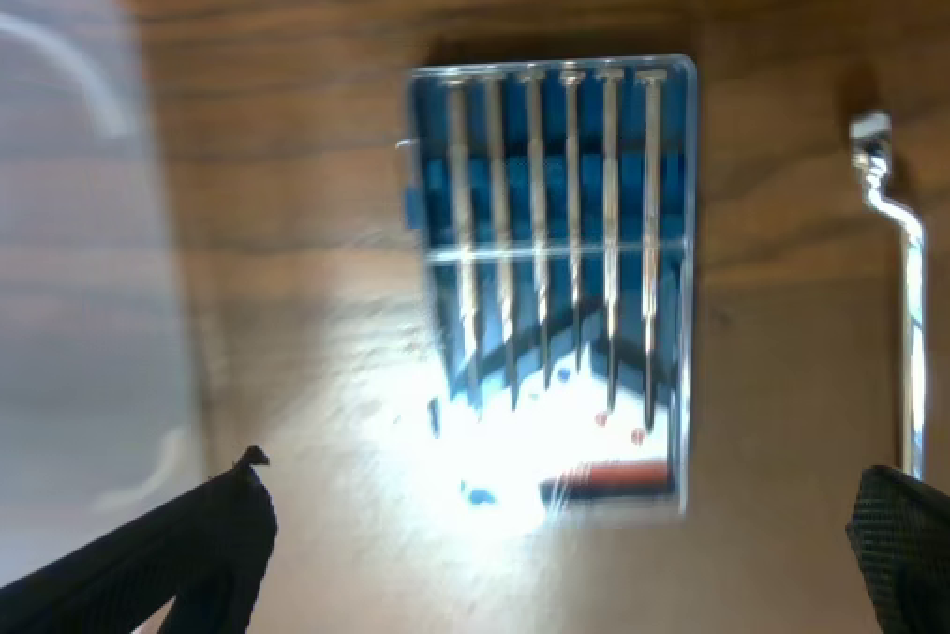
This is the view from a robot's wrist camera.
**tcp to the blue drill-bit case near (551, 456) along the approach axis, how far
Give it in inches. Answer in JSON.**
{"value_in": 3.3}

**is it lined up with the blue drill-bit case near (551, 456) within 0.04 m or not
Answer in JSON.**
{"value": false}

